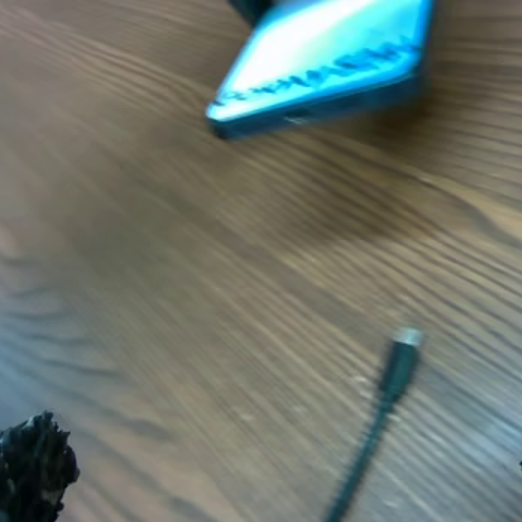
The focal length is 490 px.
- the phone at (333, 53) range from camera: 15.6 cm
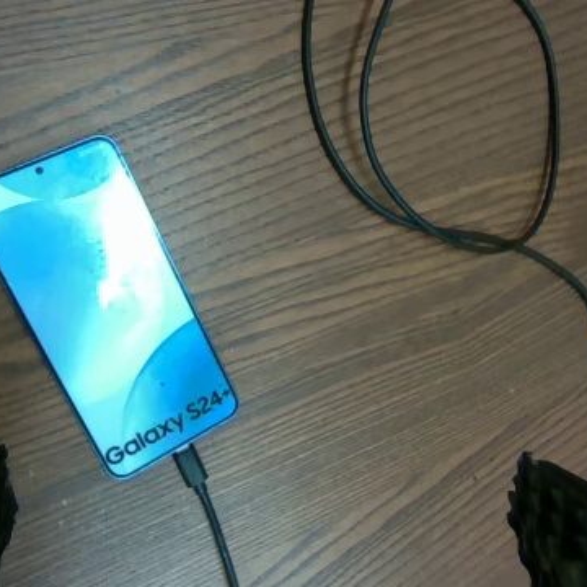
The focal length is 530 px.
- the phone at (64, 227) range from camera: 25.0 cm
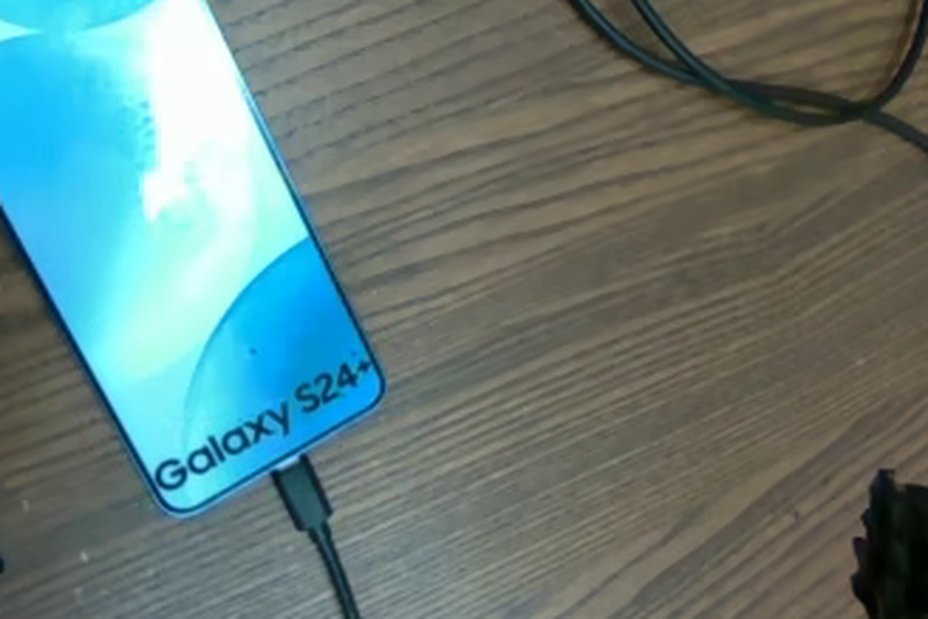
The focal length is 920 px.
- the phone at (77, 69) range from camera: 24.9 cm
